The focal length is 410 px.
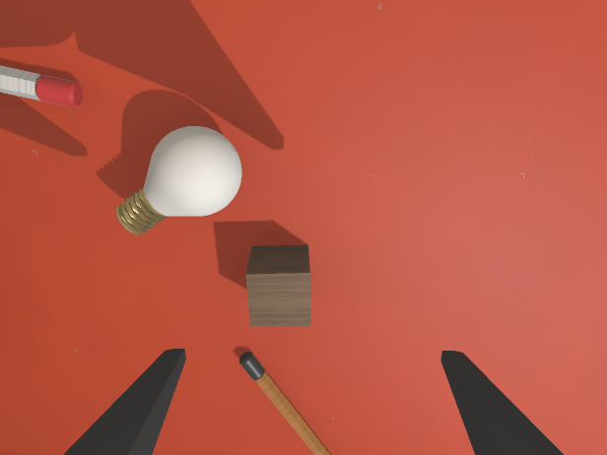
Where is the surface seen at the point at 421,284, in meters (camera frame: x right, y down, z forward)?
(0.052, 0.025, 0.184)

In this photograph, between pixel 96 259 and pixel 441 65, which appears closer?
pixel 441 65

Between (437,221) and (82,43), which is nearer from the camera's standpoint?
(82,43)

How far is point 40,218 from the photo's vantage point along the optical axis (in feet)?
0.55

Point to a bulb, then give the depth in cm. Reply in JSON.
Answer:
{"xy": [184, 179], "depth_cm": 13.1}

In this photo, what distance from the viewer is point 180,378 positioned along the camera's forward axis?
8.00 inches

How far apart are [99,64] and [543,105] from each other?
162 millimetres

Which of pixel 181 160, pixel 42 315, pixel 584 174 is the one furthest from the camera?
pixel 42 315

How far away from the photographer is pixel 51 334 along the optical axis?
0.628 ft

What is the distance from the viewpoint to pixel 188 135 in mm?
134

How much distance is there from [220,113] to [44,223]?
8.7 centimetres

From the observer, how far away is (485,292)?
18.6 centimetres

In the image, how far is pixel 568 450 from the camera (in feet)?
0.75

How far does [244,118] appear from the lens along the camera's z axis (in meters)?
0.15

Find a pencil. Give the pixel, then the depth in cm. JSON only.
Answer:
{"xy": [285, 407], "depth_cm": 20.3}

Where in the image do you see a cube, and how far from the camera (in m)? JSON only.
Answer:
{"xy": [279, 286], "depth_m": 0.155}

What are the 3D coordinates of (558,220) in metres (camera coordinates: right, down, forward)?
(0.106, -0.003, 0.173)

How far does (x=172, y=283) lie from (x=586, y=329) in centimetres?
19.3

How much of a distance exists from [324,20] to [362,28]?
0.52 inches

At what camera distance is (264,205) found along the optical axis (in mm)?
168
